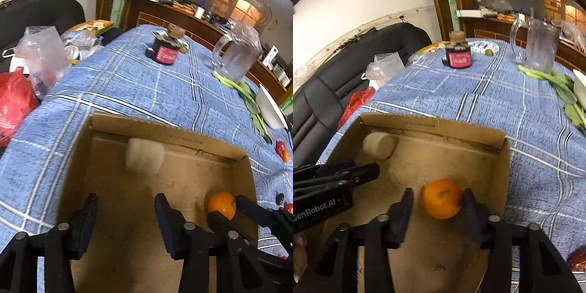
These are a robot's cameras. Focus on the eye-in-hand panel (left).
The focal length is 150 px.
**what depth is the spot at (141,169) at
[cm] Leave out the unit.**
15.2

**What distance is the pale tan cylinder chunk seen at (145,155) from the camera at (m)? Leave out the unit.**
0.152

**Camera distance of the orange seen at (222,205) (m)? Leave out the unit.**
0.136

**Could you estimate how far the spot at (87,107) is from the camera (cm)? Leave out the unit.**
16.5

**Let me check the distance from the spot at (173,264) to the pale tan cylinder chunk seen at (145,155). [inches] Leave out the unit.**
4.6

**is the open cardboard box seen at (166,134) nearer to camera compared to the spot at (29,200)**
no

